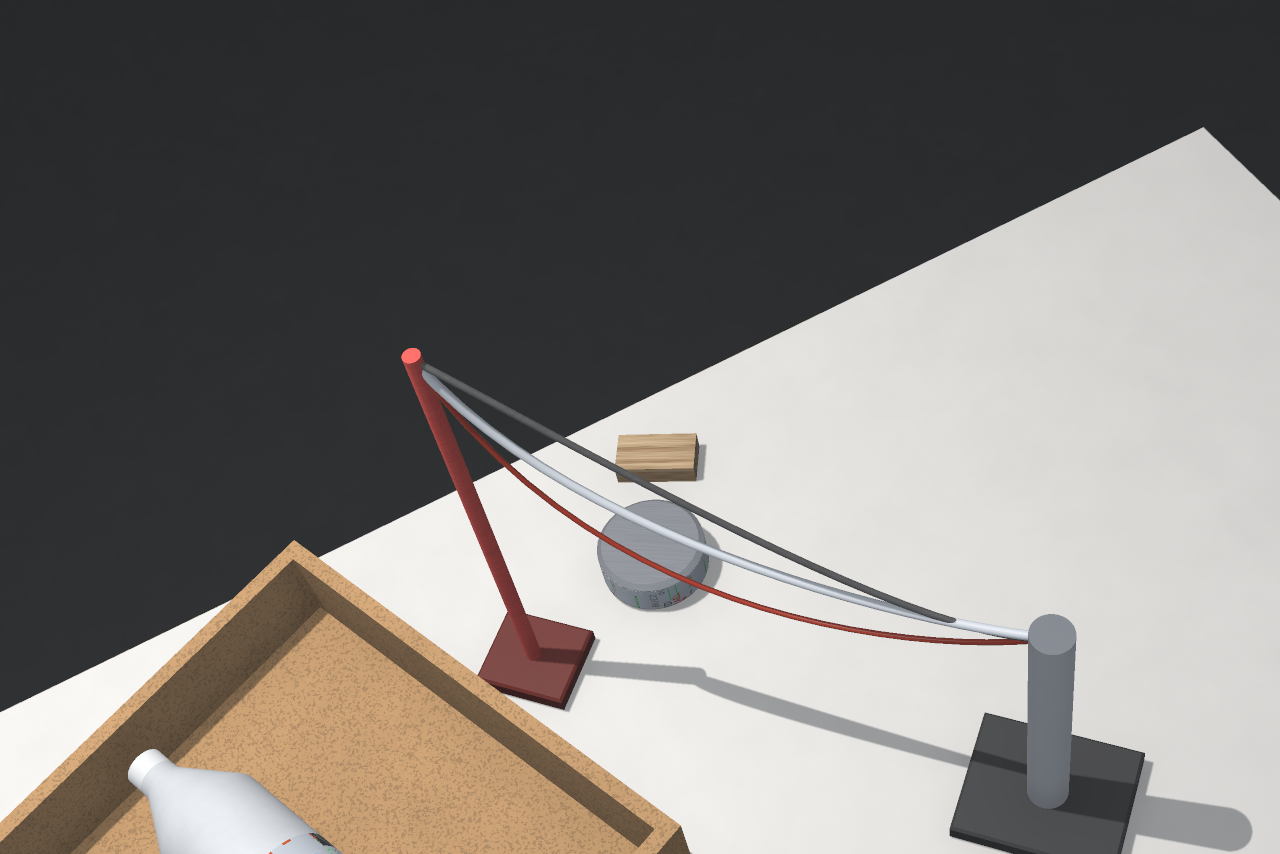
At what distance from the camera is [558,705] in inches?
55.60

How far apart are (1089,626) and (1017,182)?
1565mm

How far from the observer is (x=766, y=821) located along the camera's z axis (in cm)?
133.7

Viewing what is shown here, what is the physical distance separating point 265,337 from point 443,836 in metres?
1.656

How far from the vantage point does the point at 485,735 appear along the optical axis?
1.412 metres

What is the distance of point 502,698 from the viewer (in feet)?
4.414

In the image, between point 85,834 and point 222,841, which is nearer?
point 222,841

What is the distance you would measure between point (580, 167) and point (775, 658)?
1718 millimetres

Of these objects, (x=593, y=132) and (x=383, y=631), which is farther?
(x=593, y=132)

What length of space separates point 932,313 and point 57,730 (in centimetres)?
79.3

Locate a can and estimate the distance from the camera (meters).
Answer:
(642, 578), 1.435 meters

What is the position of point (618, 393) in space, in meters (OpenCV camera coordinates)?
(-0.031, -0.049, 2.725)

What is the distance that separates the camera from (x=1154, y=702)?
1344 mm

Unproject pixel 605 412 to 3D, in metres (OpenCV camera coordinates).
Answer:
(-0.050, -0.021, 2.708)

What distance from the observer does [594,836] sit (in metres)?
1.348

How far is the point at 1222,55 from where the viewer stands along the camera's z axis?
2935 mm

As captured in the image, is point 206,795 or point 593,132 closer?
point 206,795

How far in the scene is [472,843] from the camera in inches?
53.57
